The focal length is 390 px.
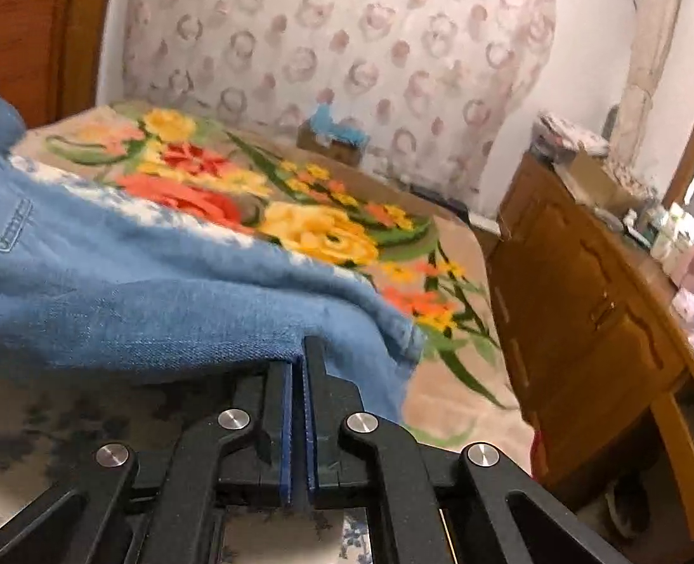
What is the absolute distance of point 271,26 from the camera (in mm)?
1653

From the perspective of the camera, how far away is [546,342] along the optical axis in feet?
4.495

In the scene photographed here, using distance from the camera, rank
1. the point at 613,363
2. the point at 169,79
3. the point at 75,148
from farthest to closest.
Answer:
the point at 169,79 > the point at 613,363 > the point at 75,148

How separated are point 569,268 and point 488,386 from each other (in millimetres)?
871

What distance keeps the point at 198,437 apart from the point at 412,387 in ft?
2.116

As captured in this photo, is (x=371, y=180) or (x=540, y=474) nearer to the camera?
(x=540, y=474)

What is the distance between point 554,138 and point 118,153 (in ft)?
5.991

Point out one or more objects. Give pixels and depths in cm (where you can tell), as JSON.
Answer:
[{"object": "pants", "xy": [99, 291]}, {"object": "wooden cabinet", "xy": [620, 315], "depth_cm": 99.8}]

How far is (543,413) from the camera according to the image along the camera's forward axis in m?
1.229

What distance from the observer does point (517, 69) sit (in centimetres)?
163.8

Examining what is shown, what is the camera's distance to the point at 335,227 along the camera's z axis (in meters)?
1.053

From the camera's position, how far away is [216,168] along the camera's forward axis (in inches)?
43.38

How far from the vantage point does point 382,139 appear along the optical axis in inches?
77.12

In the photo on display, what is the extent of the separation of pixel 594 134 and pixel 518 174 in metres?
0.509

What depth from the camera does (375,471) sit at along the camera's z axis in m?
0.070

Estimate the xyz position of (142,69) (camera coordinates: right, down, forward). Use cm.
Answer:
(-115.7, -121.9, 178.3)

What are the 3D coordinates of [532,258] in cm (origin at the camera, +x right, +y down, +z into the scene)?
(85.6, -8.8, 165.2)

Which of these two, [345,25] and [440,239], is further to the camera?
[345,25]
